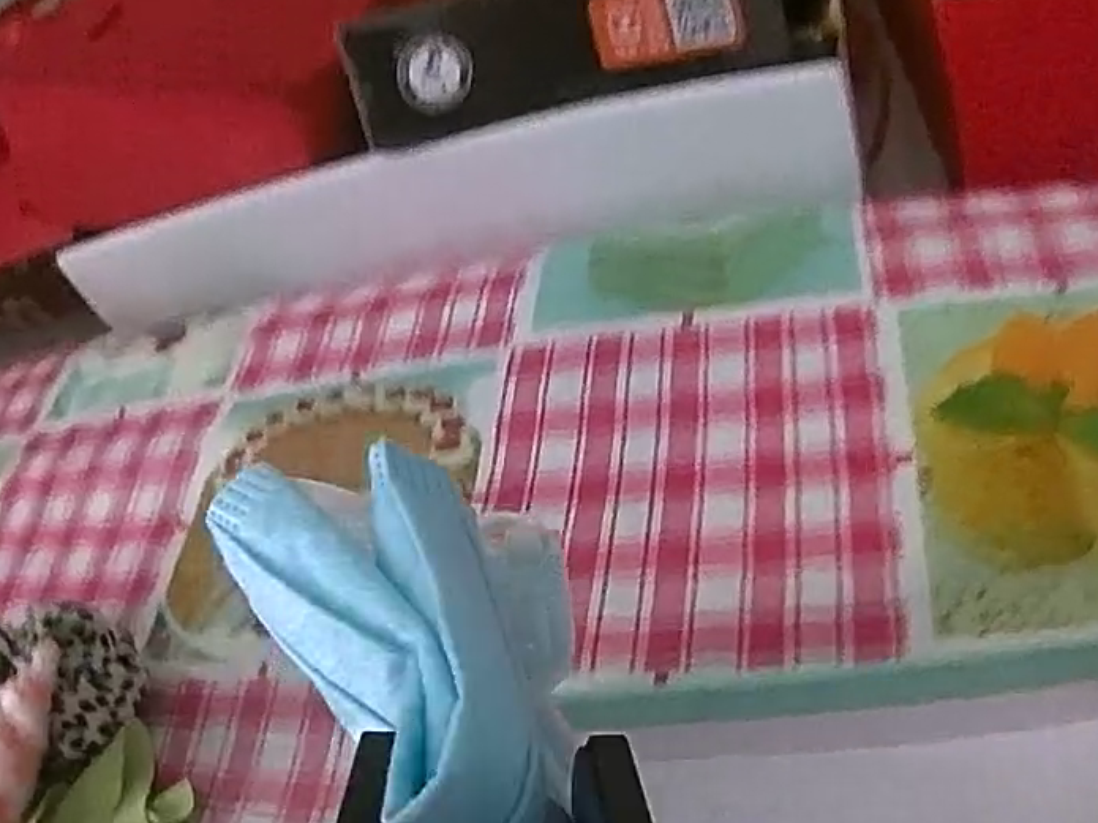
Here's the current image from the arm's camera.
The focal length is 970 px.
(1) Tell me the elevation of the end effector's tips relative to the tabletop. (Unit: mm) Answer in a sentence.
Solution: The tips are 96 millimeters up.
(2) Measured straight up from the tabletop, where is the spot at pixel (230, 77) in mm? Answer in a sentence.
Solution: Its height is 78 millimeters.
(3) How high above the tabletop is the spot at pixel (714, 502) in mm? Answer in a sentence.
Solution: Its height is 0 millimeters.
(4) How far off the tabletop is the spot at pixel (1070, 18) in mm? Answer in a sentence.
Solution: It's 18 millimeters up.
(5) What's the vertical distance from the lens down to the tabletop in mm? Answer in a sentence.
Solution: It's 212 millimeters up.
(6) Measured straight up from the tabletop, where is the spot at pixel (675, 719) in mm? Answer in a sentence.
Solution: Its height is 21 millimeters.
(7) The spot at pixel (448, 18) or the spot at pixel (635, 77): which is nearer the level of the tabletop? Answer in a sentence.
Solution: The spot at pixel (635, 77) is lower.
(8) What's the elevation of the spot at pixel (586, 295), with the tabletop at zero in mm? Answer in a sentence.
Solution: Its height is 0 millimeters.
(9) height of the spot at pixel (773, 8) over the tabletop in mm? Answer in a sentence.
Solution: It's 44 millimeters up.
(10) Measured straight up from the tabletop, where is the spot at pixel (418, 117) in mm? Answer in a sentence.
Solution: It's 40 millimeters up.
